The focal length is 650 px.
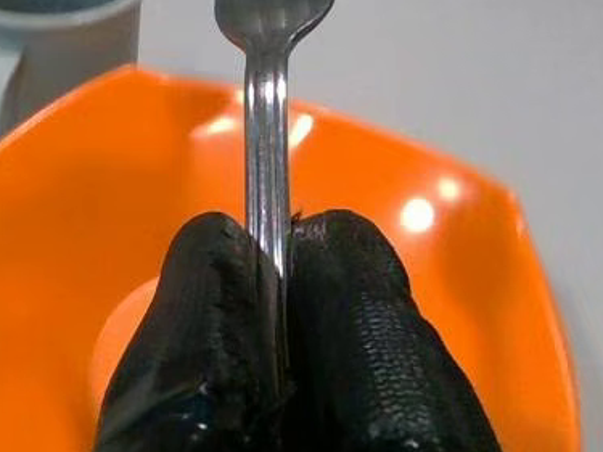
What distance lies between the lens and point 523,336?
0.198 metres

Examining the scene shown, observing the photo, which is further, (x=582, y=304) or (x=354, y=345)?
(x=582, y=304)

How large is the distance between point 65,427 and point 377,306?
14.0 centimetres

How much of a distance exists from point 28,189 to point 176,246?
0.125 m

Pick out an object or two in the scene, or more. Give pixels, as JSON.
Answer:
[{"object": "mug", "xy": [36, 0]}, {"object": "bowl", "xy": [26, 343]}]

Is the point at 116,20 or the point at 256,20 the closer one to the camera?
the point at 256,20

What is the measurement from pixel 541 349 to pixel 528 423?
0.022 m

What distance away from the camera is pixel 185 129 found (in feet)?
0.736

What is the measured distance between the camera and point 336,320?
69 mm

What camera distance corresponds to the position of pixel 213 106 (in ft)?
0.748

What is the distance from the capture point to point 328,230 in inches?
3.49

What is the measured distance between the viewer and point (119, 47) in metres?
0.227

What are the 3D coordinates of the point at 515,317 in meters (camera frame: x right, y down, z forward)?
(0.062, 0.027, 0.202)

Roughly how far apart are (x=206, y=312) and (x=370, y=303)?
0.017 meters

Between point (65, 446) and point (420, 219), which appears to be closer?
point (65, 446)

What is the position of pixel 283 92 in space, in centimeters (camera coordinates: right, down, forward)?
(-0.3, -2.4, 11.6)

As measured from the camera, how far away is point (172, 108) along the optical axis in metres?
0.222

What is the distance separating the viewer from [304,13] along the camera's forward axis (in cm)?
11.8
